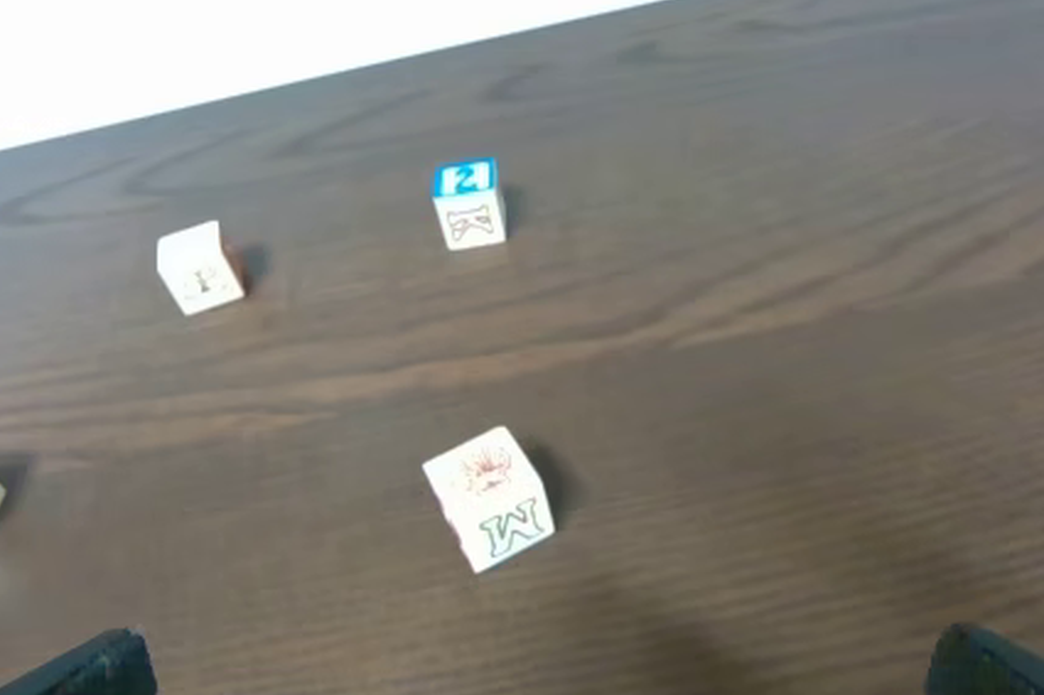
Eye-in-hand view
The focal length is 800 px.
Q: Set the gripper width for the white block near [197, 268]: how wide is it? Answer in metres.
A: 0.034
Q: Give me the range from the camera to the white block near [197, 268]. Answer in metres.
A: 0.376
